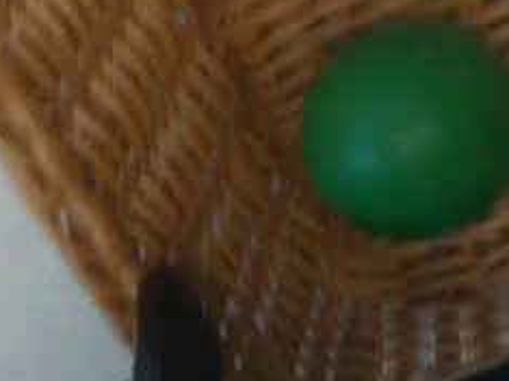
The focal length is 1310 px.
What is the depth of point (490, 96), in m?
0.253
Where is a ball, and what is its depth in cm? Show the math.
Pixel: (412, 126)
Edges: (413, 20), (413, 239)
Apparent span = 239 - 20 = 219 px
Physical span ~ 4.2 cm
Distance = focal length * physical span / apparent span = 1310 * 4.2 / 219 = 25.1 cm
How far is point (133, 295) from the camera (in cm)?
26.4
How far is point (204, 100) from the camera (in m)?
0.279
